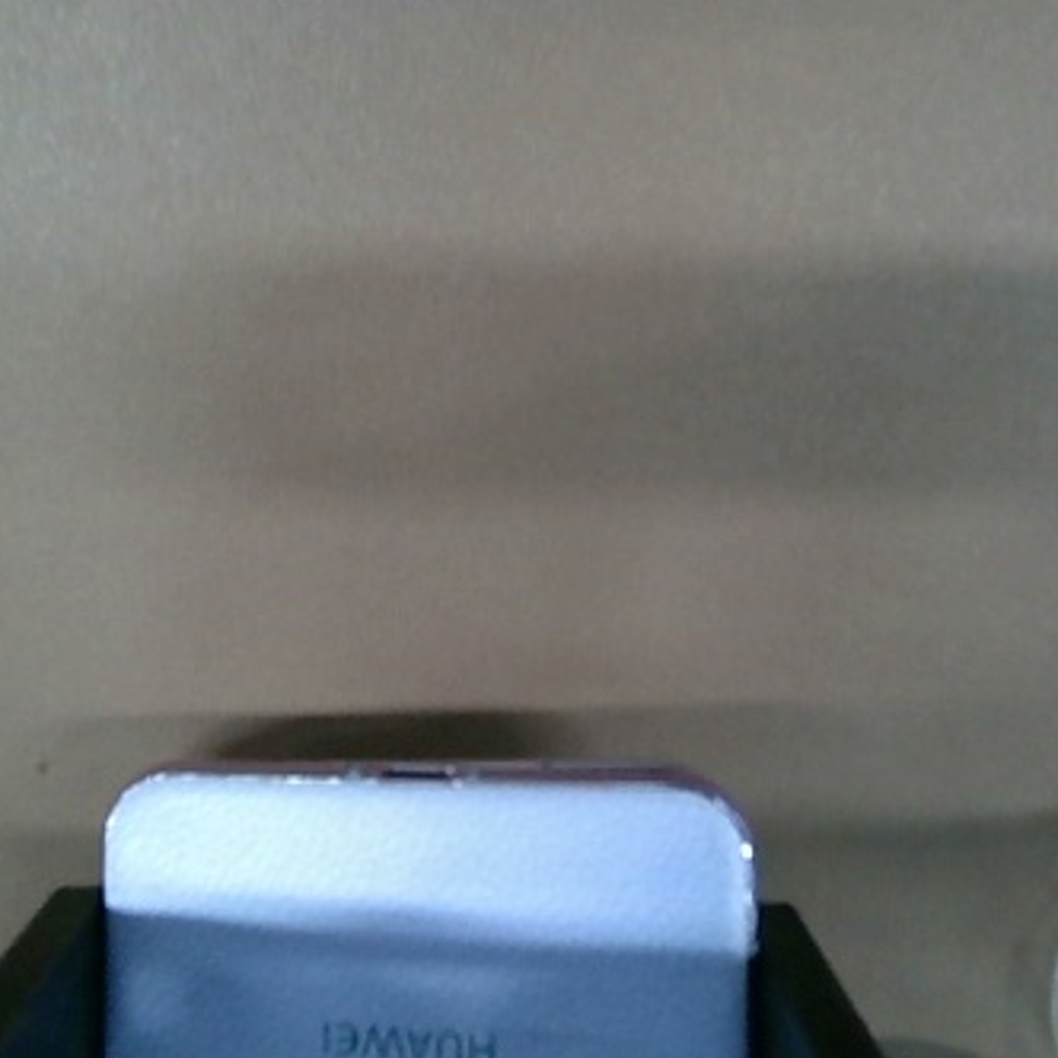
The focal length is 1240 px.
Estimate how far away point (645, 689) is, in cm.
16.7
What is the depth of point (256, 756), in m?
0.165
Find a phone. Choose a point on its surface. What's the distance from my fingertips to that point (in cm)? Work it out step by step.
Where the fingertips would meet: at (439, 941), depth ≈ 16.4 cm
Phone: at (431, 1005), depth ≈ 13.4 cm
Forward = object depth - fingertip depth = 13.4 - 16.4 = -3.0 cm
Right of the fingertips ≈ 0.1 cm
Down from the fingertips ≈ -0.4 cm
Straight-line distance = √(forward² + right² + down²) = √((-3.0)² + 0.1² + (-0.4)²) = 3.0 cm
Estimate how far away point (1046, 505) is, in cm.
16.6
